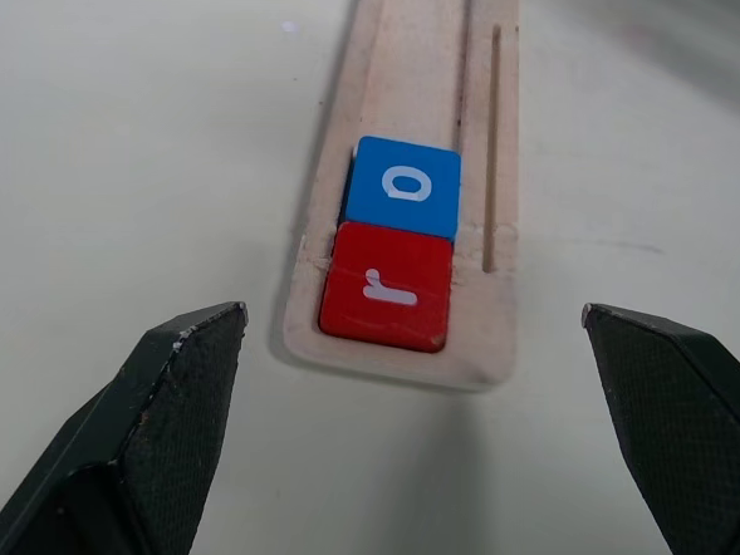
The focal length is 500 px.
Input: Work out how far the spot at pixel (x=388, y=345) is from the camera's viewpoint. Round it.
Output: 12 cm.
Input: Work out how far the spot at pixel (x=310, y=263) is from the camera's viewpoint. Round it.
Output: 13 cm.
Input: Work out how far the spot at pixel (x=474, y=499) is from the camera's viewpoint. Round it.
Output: 11 cm.
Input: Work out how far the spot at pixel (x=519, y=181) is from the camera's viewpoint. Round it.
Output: 15 cm.
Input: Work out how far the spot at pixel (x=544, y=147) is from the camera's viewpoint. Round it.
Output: 16 cm.
